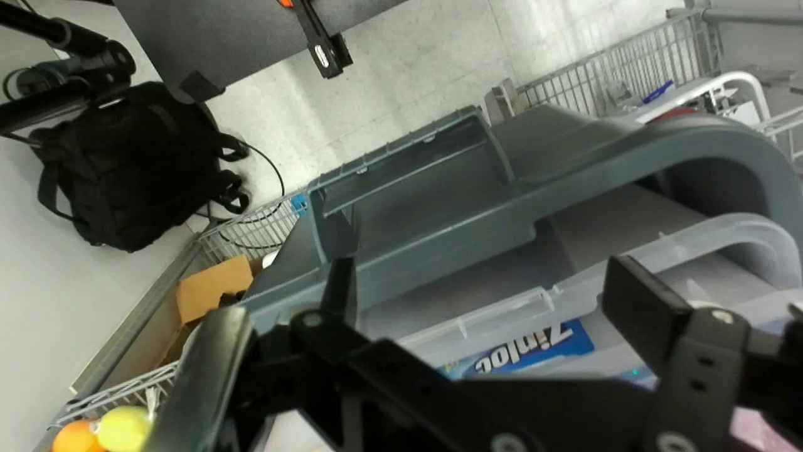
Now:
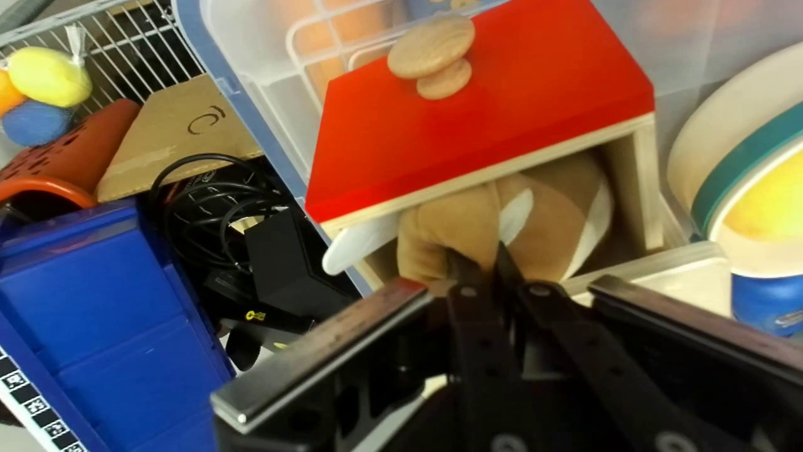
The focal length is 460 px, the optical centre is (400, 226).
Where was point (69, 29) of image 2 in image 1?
[148, 390]
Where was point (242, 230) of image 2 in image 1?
out of view
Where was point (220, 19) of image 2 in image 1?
out of view
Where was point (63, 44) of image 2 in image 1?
[142, 400]
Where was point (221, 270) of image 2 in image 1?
out of view
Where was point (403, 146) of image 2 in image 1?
out of view
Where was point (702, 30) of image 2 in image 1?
out of view
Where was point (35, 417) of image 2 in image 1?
out of view
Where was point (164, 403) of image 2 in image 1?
out of view
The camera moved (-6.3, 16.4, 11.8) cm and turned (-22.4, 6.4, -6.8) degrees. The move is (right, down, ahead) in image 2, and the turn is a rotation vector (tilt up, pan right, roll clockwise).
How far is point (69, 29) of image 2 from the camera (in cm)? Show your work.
Same point in image 1: (148, 390)
Lens distortion: small
Without the rotation = (148, 390) rotated by (22.4, -6.4, 6.8) degrees = (83, 174)
Shift in y = 174 - 29 = 145 px
Pixels from centre = 174 - 226 = -52 px
Depth = (focal length * move down - pixels from centre * move ahead) / shift = (460 * 16.4 - (-52) * 11.8) / 145 = (7544 - (-613.6)) / 145 = 8157.6 / 145 = 56.3 cm
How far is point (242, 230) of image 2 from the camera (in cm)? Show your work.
Same point in image 1: out of view, so can't triangulate
Depth: about 49.0 cm
